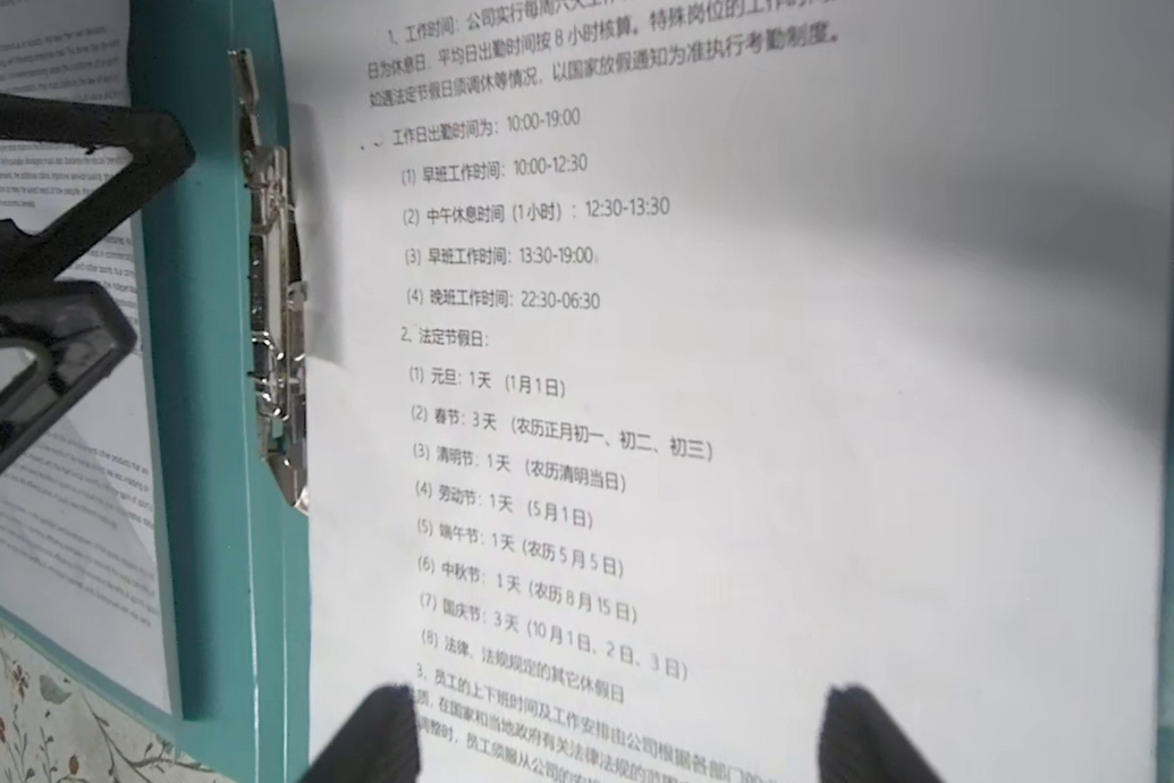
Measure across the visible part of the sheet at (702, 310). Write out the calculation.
True size ≈ 20.4 cm
Endpoints: (310, 310), (1168, 310)
Size in the image = 1168 - 310 = 858 px
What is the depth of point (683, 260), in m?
0.163
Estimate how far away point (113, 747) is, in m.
0.328
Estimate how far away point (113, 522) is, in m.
0.303
